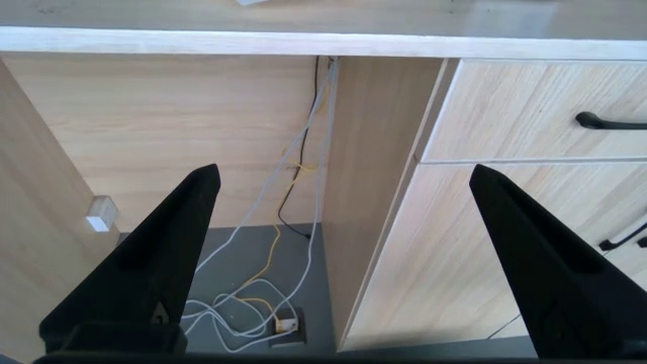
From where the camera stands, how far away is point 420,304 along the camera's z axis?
69.5cm

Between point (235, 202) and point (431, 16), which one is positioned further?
point (235, 202)

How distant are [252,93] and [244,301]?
0.641 m

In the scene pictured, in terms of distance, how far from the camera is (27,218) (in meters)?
0.786

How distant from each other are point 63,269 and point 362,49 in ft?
3.279

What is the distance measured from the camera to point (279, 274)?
3.683ft

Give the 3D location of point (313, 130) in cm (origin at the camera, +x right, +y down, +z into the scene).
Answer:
(-1.2, -16.4, 91.6)

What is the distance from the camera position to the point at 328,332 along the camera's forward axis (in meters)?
1.032

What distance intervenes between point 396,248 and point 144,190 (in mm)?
864

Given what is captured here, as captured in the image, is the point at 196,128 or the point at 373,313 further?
the point at 196,128

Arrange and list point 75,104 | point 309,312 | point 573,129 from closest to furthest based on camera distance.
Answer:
point 573,129, point 75,104, point 309,312

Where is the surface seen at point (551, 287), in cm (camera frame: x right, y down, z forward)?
(6.0, 2.5, 8.6)

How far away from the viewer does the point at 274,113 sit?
34.53 inches

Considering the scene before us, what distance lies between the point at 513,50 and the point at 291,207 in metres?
0.920

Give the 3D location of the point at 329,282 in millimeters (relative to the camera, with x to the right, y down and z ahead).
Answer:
(35, 294, 1087)

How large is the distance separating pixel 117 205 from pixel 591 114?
121.3 cm

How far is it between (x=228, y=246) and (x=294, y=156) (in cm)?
42.0

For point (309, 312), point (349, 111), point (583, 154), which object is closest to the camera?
point (583, 154)

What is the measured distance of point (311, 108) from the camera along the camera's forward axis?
0.869m

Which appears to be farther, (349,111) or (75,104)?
(75,104)

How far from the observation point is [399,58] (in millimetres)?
412

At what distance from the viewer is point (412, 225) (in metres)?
0.482

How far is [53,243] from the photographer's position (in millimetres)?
866
